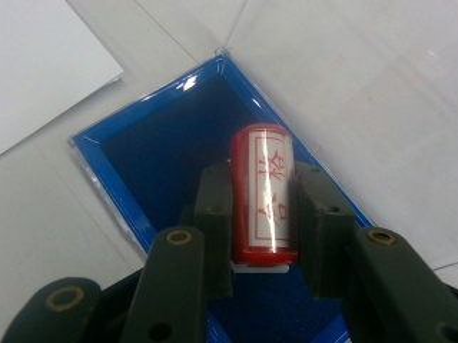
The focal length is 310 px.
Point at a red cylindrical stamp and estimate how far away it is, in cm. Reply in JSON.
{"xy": [261, 143], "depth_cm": 9.3}
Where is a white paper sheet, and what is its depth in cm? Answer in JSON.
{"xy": [22, 60], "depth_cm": 15.9}
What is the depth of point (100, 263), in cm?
13.3
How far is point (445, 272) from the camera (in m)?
0.146
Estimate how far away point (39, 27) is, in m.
0.167
